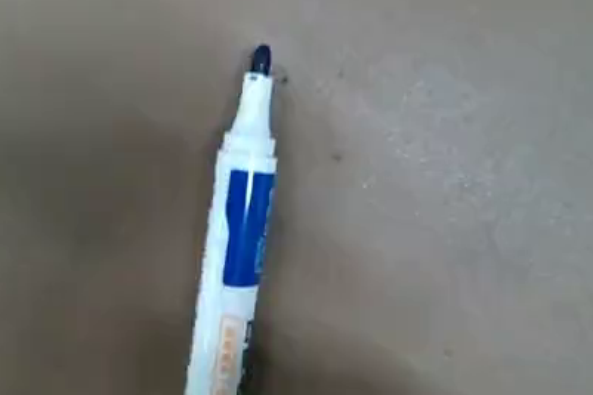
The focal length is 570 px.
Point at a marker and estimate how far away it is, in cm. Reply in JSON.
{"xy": [231, 286], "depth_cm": 14.0}
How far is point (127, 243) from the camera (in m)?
0.152
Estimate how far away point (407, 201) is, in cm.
14.6
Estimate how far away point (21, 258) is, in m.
0.154
